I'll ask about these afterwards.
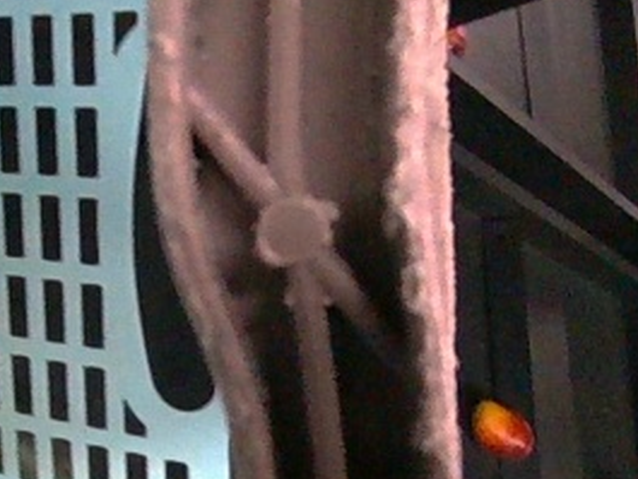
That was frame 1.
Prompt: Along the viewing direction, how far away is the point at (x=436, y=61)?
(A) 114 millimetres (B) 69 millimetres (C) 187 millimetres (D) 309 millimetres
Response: B

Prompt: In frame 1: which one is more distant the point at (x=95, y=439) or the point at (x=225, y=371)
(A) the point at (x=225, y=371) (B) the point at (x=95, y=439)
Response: B

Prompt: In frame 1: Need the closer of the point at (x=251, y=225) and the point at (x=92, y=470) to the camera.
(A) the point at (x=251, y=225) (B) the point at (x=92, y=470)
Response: A

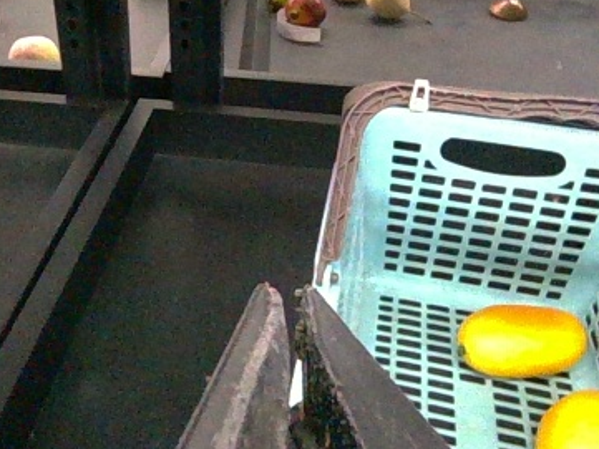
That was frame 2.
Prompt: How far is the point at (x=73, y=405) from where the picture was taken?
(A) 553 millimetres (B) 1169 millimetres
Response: A

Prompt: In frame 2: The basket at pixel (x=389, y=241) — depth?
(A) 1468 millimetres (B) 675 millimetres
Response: B

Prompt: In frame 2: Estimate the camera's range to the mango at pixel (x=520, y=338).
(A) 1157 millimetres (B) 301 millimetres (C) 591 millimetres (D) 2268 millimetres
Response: C

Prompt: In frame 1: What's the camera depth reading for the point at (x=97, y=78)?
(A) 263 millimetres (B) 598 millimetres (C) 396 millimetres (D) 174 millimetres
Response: A

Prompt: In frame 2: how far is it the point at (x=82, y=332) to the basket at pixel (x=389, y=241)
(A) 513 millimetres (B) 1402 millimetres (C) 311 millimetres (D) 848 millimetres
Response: C

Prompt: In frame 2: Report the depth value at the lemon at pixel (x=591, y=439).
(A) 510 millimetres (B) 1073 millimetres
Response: A

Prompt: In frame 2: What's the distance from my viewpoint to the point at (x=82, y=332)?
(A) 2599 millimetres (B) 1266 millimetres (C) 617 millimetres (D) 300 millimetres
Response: C

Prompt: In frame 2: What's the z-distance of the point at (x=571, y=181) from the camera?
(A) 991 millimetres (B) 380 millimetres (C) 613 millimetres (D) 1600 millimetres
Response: C

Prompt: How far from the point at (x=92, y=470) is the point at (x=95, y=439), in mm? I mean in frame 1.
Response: 10 millimetres.

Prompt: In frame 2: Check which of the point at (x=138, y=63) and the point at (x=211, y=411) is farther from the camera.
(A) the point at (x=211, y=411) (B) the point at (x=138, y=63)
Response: B

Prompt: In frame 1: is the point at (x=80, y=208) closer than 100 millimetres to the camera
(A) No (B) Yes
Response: A

